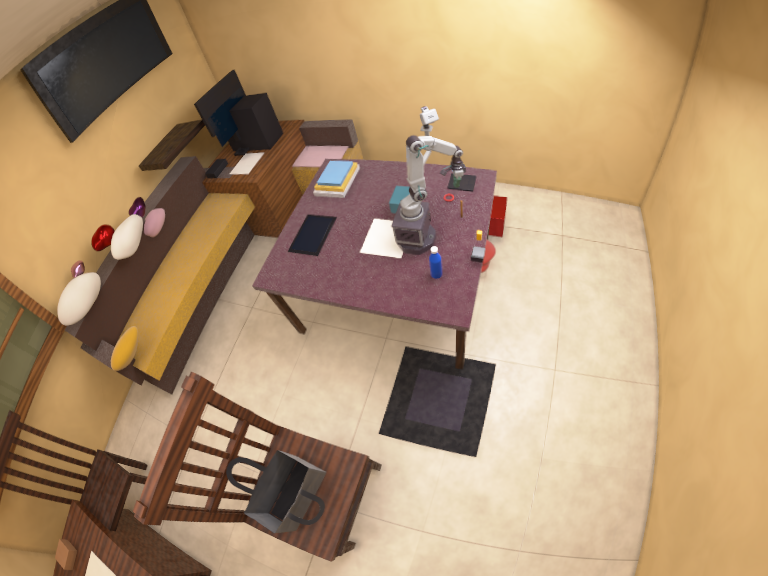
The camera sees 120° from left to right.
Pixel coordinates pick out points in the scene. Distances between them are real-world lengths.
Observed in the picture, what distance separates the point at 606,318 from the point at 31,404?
14.295ft

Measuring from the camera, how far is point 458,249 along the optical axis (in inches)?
79.69

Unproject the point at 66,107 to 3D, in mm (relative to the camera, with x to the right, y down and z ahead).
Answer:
(-2154, -1225, 1611)

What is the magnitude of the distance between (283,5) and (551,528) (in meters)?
4.131

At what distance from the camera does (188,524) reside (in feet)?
6.622

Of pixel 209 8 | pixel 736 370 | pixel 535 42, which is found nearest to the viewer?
pixel 736 370

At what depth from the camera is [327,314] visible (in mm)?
2797

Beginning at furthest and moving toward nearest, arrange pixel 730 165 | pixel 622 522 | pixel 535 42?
pixel 535 42, pixel 622 522, pixel 730 165

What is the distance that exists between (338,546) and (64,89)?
10.708ft

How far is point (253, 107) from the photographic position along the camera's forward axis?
8.536 feet

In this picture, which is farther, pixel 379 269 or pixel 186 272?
pixel 186 272

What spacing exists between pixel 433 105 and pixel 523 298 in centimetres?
171.8

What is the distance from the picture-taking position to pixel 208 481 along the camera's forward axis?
2.194m

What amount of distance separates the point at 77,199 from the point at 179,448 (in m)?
2.149

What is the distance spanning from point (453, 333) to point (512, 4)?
2.350 m

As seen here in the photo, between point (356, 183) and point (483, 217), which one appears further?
point (356, 183)

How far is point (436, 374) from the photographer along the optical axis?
238.0 centimetres

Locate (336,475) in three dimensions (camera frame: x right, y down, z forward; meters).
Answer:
(-0.242, 0.954, 1.692)

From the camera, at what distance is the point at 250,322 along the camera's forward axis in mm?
2881

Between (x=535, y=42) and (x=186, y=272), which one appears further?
(x=186, y=272)

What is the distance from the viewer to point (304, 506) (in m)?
1.573

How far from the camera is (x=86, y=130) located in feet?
6.313

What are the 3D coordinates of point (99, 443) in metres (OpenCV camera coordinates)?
(-2.515, 1.375, 2.356)
